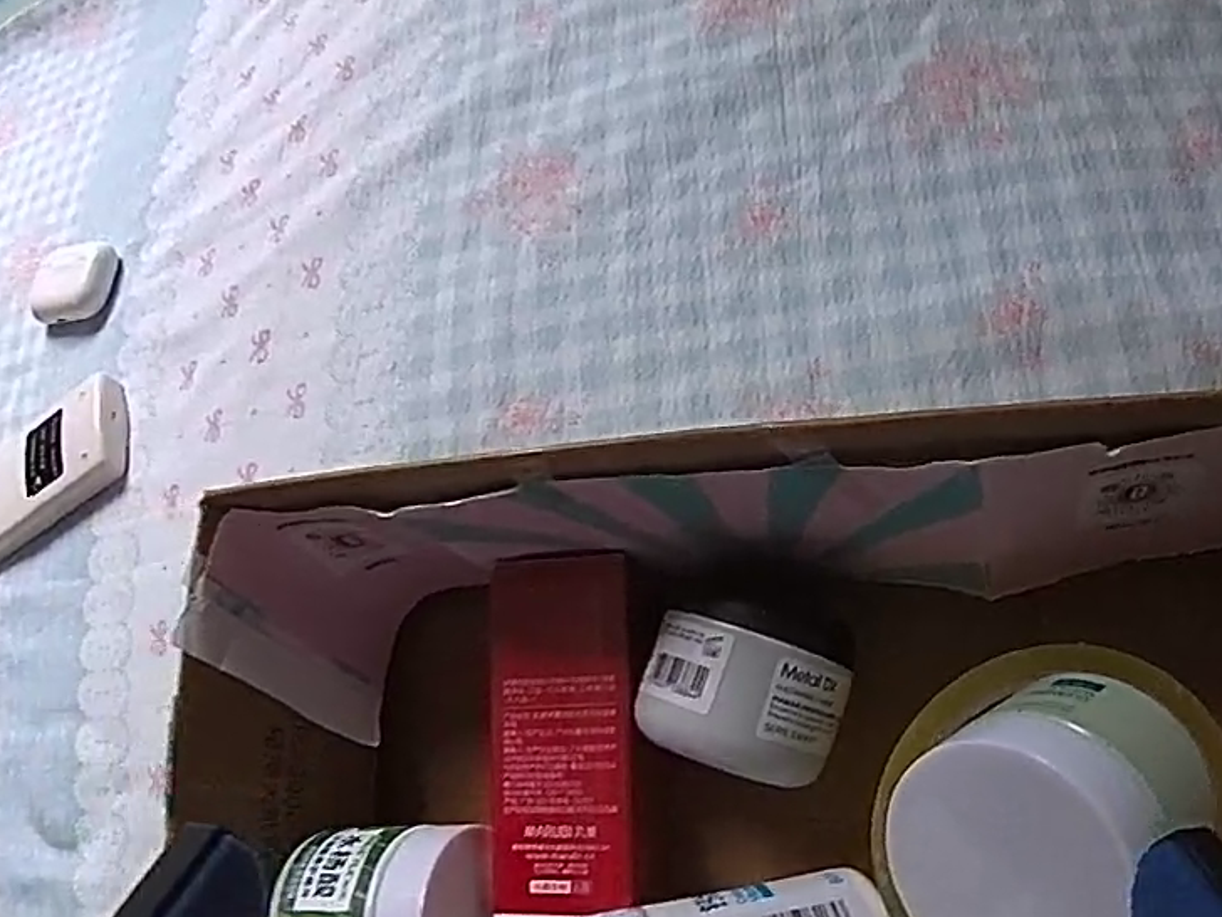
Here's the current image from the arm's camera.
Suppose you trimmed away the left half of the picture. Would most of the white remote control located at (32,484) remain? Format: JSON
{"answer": "no"}
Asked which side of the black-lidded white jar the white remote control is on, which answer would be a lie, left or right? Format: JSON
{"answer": "right"}
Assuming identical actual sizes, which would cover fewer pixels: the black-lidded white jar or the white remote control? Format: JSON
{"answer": "the white remote control"}
